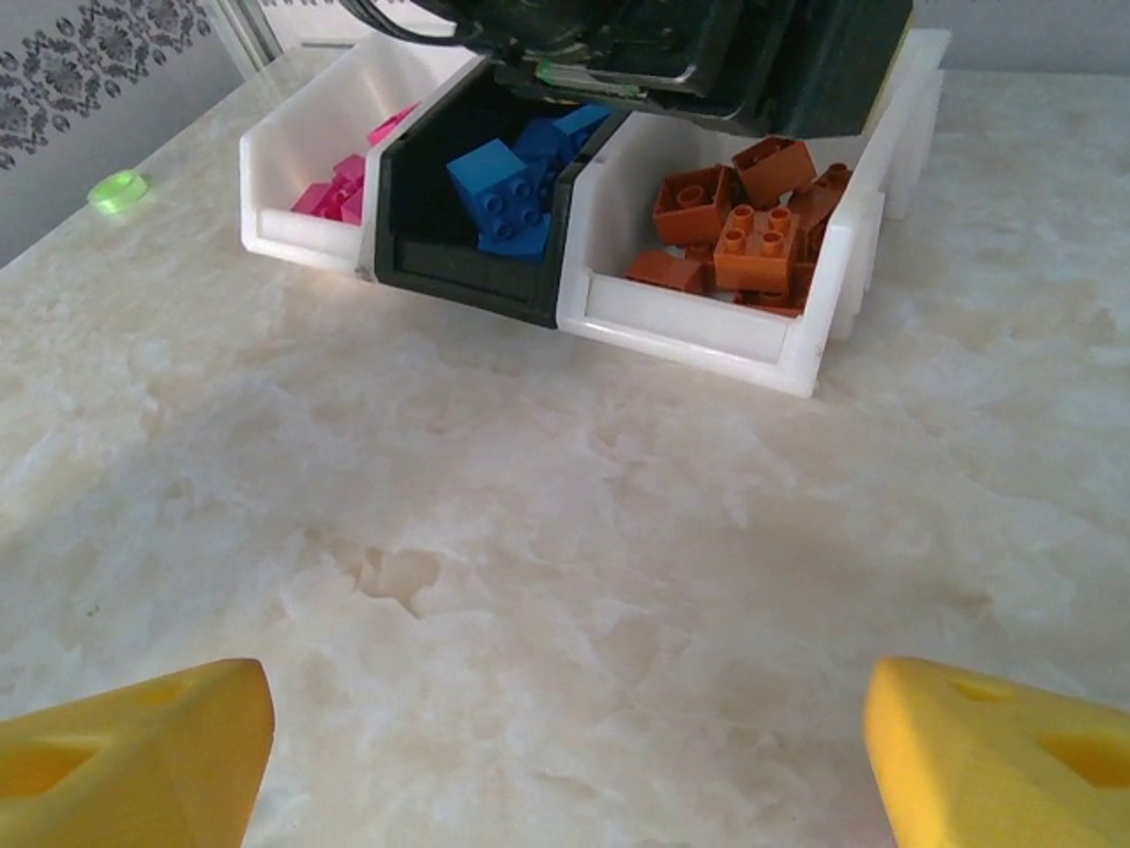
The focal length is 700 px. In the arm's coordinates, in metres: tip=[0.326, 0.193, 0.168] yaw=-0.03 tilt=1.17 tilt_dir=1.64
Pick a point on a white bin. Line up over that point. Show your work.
White bin: pixel (744, 343)
Spot straight below the gripper: below the picture
Gap right in the picture ≈ 0.048 m
Gap up in the picture ≈ 0.174 m
Picture right, in the arm's axes = (cos(yaw), sin(yaw)) = (cos(-0.03), sin(-0.03)) = (1.000, -0.030)
Picture up, in the arm's axes = (-sin(yaw), cos(yaw)) = (0.030, 1.000)
Move = gap right × picture right + gap up × picture up = 0.048 × (1.000, -0.030) + 0.174 × (0.030, 1.000) = (0.053, 0.173) m
New position = tip + move = (0.326, 0.193) + (0.053, 0.173) = (0.379, 0.366) m
Distance to move = √(0.053² + 0.173²) = 0.181 m
Lined up before the move (within 0.02 m)? 0.181 ≥ 0.02, so no
